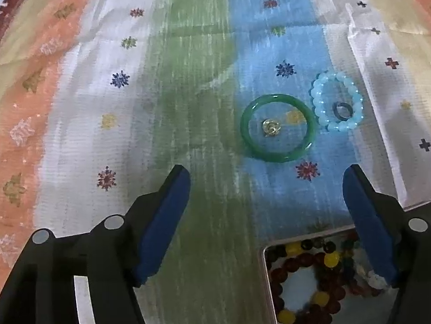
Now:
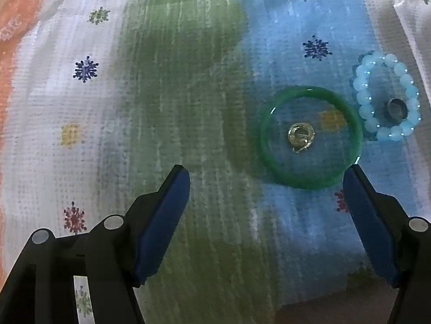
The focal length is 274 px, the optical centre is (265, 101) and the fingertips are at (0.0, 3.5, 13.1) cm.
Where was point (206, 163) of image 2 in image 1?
[206, 143]
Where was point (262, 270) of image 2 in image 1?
[241, 216]
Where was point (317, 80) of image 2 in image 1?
[285, 90]
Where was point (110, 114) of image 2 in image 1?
[139, 109]
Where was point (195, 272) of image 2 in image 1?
[193, 213]
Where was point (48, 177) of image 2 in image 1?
[87, 151]
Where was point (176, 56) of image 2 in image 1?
[187, 73]
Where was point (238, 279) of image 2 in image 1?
[224, 221]
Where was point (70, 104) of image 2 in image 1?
[108, 102]
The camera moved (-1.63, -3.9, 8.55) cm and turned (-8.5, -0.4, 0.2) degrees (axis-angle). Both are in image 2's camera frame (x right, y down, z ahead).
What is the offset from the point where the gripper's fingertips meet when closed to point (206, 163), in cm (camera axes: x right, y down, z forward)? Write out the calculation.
Same point in image 1: (206, 143)
Lens distortion: small
Corrected for the turn = (206, 143) rotated by (8.5, 0.4, -0.2) degrees = (209, 102)
Disparity in y = 102 − 163 = -61 px
Pixels from centre = 102 − 101 = 1 px
Depth = (focal length × move down − pixels from centre × move ahead) ÷ disparity = (274 × (-3.9) − 1 × 8.55) ÷ (-61) = (-1068.6 − 8.55) ÷ (-61) = -1077.15 ÷ (-61) = 17.7 cm
Right of the camera ≈ -4.0 cm
Down from the camera ≈ 4.1 cm
From the fingertips = (right, down, depth) − fingertips = (-4.0, 4.1, 17.7) − (0.0, 3.5, 13.1) = (-4.0, 0.6, 4.6) cm
Between the fingers? no
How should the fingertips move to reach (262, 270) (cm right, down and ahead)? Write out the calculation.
Same point in image 1: (241, 216)
Lens distortion: too large to triangulate
Depth by eye ≈ 14.5 cm
Right of the camera ≈ -0.2 cm
Down from the camera ≈ 10.3 cm
From the fingertips = (right, down, depth) − fingertips = (-0.2, 10.3, 14.5) − (0.0, 3.5, 13.1) = (-0.2, 6.8, 1.4) cm
Between the fingers? no
